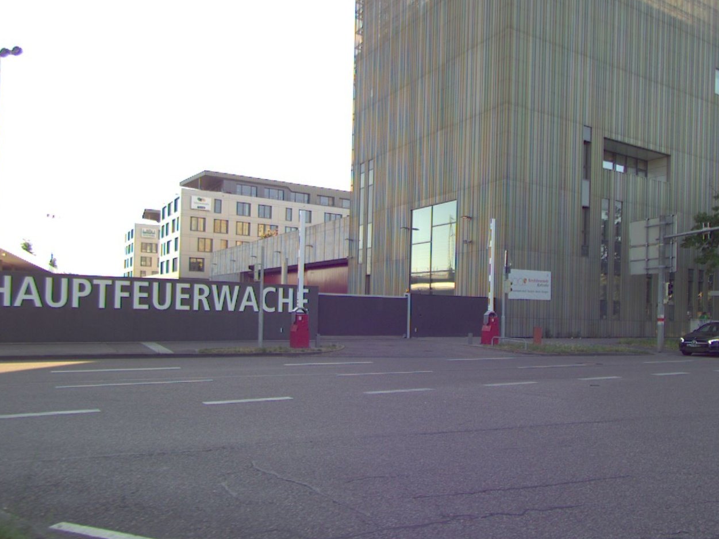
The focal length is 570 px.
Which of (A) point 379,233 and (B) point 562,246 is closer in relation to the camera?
(B) point 562,246

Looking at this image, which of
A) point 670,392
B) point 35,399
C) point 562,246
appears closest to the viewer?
point 35,399

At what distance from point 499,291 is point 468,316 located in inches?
195

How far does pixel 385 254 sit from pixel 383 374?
29320 millimetres

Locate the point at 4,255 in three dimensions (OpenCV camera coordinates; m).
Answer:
(-26.43, -0.99, 42.28)

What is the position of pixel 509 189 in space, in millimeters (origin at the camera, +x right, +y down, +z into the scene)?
(8475, -4300, 32179)

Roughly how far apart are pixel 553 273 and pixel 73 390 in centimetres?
2929

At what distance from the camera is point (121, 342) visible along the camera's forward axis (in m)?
19.7

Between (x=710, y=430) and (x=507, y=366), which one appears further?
(x=507, y=366)

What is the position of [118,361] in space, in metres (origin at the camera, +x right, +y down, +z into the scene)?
(-6.43, 2.38, 15.01)

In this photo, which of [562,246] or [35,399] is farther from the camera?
[562,246]

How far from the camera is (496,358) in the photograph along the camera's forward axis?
18292 millimetres

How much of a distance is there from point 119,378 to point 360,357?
331 inches

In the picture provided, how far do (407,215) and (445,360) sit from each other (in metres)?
23.4

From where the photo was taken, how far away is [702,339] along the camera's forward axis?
24.1 metres

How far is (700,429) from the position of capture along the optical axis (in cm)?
717

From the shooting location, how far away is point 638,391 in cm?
1054

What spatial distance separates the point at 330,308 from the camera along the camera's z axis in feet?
87.8

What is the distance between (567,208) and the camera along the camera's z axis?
34.7m

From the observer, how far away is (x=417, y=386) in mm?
10932

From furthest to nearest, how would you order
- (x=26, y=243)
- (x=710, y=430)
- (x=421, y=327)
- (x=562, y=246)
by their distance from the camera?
1. (x=26, y=243)
2. (x=562, y=246)
3. (x=421, y=327)
4. (x=710, y=430)

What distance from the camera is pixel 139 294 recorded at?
71.7 feet

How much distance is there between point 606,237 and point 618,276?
2692mm
